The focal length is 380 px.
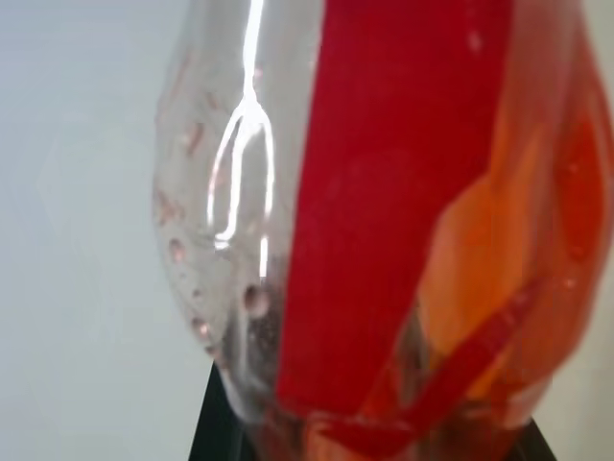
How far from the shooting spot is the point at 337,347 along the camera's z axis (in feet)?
0.278

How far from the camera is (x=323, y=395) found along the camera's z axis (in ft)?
0.213

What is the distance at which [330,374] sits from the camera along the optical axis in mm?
71

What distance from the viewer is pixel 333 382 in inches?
2.69

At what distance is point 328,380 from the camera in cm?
6.8
